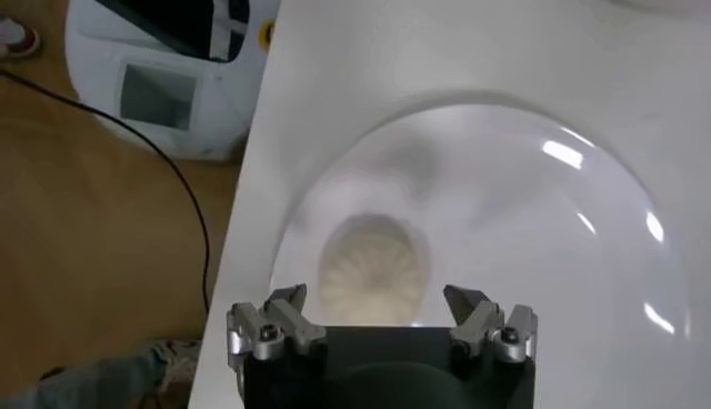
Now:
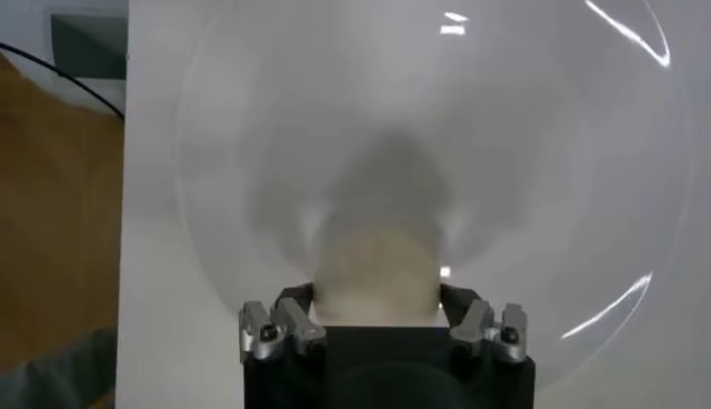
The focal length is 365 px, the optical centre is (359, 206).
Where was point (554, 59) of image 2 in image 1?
[583, 241]
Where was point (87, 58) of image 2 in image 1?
[148, 104]
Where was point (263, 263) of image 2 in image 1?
hidden
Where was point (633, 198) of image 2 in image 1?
[638, 366]
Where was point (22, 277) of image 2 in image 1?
[33, 288]
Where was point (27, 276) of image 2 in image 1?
[38, 287]
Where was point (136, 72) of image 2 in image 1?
[242, 198]
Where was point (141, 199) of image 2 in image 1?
[227, 303]
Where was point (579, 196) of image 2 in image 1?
[592, 357]
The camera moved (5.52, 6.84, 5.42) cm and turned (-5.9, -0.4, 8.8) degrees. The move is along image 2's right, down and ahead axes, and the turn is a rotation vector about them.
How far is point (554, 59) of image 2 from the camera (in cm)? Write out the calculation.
Match in image 1: (583, 241)
Lens distortion: small
With the camera's turn undone = (583, 241) rotated by (5.9, 0.4, -8.8) degrees = (586, 169)
Parallax in y = 169 - 59 = 110 px
Pixels from centre = 169 - 206 = -37 px
Depth = (focal length · move down - pixels from centre · move ahead) / parallax = (365 · 6.84 - (-37) · 5.42) / 110 = (2496.6 - (-200.54)) / 110 = 2697.14 / 110 = 24.5 cm
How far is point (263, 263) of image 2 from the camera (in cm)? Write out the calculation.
Match in image 1: hidden, so can't triangulate
Depth ≈ 24.6 cm
